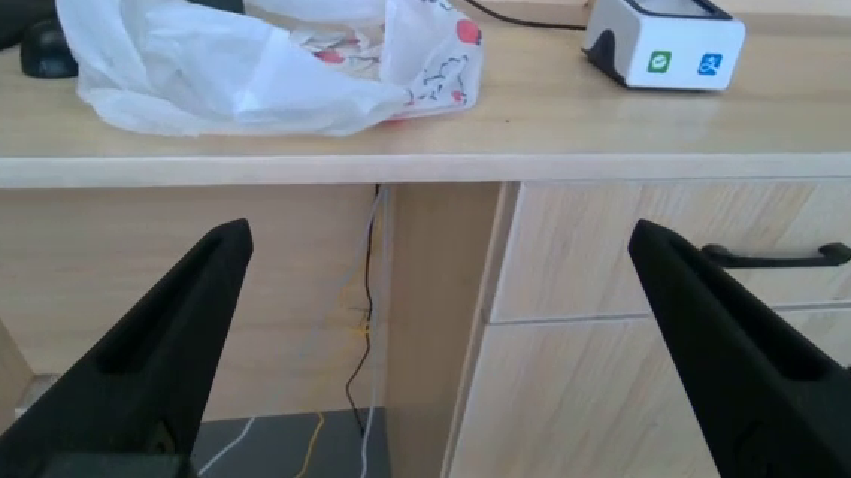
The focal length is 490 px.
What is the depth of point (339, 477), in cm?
106.3
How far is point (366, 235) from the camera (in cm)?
86.2
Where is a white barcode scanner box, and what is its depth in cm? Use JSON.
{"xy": [663, 38], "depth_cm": 39.6}
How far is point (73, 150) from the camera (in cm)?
28.7
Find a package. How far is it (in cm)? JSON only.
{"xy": [351, 51], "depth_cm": 38.3}
